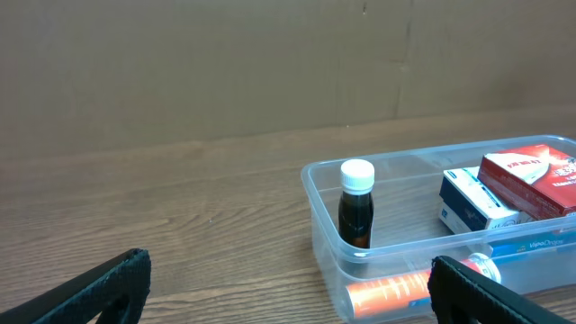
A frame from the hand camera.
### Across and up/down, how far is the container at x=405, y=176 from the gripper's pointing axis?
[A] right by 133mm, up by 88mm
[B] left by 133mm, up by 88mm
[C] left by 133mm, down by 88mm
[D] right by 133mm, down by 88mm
[D]

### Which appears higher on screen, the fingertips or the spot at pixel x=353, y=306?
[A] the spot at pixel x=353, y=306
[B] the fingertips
[B]

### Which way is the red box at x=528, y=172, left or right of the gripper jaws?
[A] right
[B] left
[A]

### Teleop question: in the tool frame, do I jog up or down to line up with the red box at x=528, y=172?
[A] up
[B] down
[B]

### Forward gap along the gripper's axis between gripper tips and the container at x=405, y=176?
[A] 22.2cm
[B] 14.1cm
[A]

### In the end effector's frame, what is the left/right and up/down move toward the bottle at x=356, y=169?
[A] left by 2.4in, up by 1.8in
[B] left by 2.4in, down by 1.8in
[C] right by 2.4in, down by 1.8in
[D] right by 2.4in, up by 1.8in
[C]

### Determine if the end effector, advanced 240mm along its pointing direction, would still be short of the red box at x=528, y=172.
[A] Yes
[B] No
[B]

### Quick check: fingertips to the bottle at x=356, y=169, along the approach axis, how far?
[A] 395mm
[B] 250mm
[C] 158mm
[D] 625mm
[C]

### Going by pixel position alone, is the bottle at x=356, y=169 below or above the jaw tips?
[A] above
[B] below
[A]

